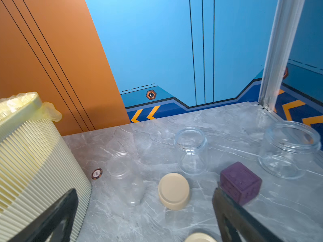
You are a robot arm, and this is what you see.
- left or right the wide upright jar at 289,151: Right.
